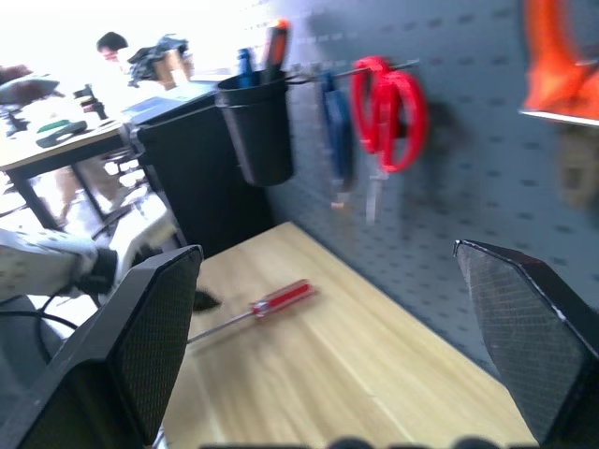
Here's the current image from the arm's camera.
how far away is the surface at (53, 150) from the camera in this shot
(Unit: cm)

Roughly 112.8 cm.

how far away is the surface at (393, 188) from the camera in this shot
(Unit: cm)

Roughly 35.9 cm.

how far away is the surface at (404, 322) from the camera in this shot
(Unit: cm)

Roughly 41.8 cm.

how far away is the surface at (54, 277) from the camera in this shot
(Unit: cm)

Roughly 32.3 cm.

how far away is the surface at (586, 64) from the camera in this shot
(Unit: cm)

Roughly 17.5 cm.

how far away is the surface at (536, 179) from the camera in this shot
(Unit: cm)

Roughly 22.2 cm.

